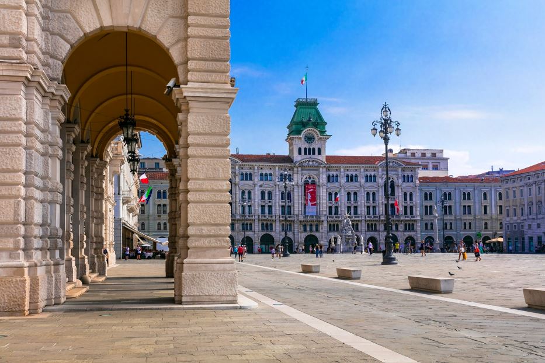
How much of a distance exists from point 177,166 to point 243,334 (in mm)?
12547

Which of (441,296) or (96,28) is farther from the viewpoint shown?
(441,296)

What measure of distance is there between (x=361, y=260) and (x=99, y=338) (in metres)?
41.1

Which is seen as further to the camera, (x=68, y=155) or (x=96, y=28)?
(x=68, y=155)

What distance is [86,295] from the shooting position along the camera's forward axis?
16547 mm

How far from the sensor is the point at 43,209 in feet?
42.7

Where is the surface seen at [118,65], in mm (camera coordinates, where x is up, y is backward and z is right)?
(3307, -18188, -4398)

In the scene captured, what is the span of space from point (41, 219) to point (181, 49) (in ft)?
15.5

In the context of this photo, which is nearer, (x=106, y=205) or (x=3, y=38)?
(x=3, y=38)

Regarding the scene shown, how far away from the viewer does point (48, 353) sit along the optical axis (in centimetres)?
827

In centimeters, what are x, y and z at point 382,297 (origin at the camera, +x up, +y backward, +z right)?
(-307, -1678, 289)

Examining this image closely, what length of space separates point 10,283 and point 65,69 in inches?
268

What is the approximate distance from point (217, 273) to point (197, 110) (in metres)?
3.53

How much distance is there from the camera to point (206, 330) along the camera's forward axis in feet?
33.6

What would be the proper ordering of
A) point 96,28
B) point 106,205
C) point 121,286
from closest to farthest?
point 96,28 → point 121,286 → point 106,205

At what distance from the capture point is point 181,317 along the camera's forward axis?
11.9 m

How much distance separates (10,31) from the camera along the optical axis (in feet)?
39.9

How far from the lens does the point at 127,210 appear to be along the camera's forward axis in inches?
2450

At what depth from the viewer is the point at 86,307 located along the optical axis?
518 inches

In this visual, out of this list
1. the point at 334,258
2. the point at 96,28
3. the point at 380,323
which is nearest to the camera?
the point at 380,323

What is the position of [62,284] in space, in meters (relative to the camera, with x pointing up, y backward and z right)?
(-2.22, -13.76, -4.52)

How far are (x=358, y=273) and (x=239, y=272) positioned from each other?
8.83m

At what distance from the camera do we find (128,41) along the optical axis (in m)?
16.8
